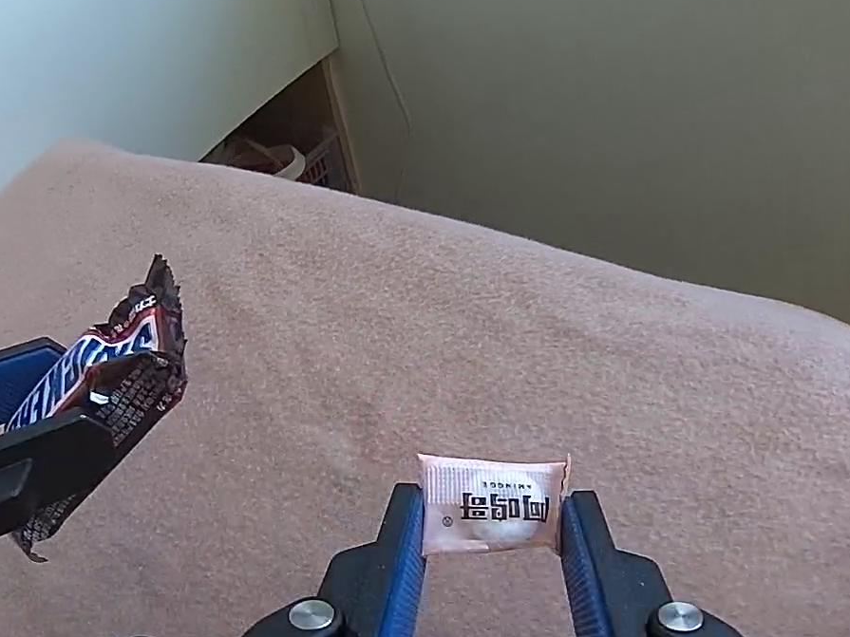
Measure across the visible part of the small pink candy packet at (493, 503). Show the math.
Physical span ≈ 2.0 cm
Edges: (493, 461), (493, 552)
Apparent span = 552 − 461 = 91 px
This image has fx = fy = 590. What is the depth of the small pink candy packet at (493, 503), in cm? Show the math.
Depth = focal length × physical span ÷ apparent span = 590 × 2.0 ÷ 91 = 13.0 cm
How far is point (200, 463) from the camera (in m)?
0.19
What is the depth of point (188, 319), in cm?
22.9
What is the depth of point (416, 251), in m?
0.24
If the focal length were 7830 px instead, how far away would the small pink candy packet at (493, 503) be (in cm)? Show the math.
Depth = focal length × physical span ÷ apparent span = 7830 × 2.0 ÷ 91 = 172.1 cm
